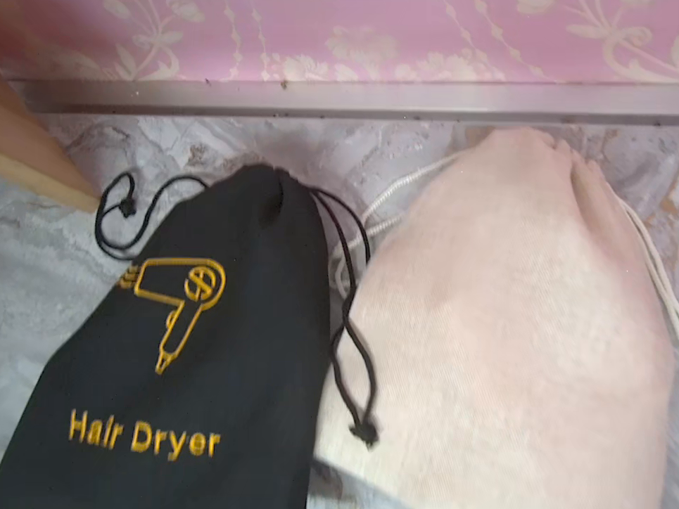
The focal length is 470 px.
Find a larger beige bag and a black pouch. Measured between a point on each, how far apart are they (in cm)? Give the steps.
Larger beige bag: pixel (509, 319), depth ≈ 23.5 cm
Black pouch: pixel (166, 424), depth ≈ 26.0 cm
Difference in the image plane ≈ 19.2 cm
Depth difference = 26.0 − 23.5 = 2.5 cm
Straight-line distance = √(difference in the image plane² + depth difference²) = √(19.2² + 2.5²) = 19.4 cm
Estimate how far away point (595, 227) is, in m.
0.24
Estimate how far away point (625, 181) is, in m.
0.30
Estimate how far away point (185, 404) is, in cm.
26.2
